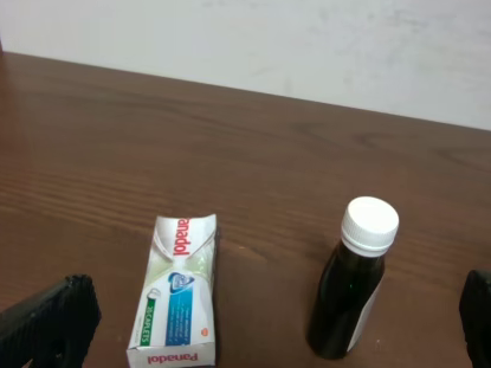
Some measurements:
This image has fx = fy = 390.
If the camera rolled a full turn around its lens axis, which side of the image would the dark bottle seen at (353, 273) be on, right or left?
Answer:
right
If you kept only the pixel columns with index below width / 2, would the dark bottle seen at (353, 273) still be visible?
Answer:
no
To drop the white cap seen at (370, 218) out of the shot soonest, which way should the camera pan, left or right?
Answer:
left
